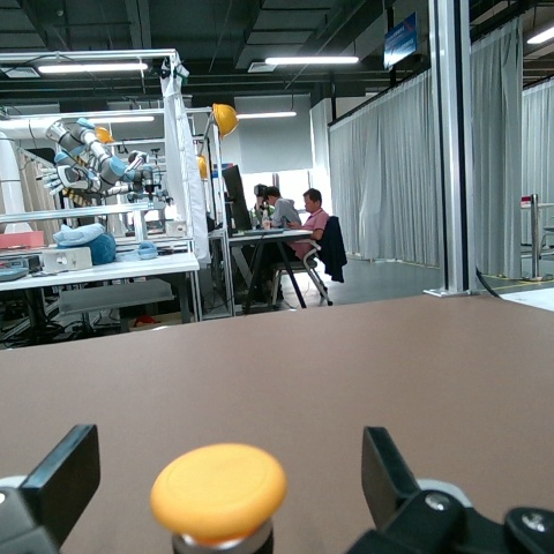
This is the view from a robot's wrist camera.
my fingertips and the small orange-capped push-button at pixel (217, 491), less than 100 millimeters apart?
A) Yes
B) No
A) Yes
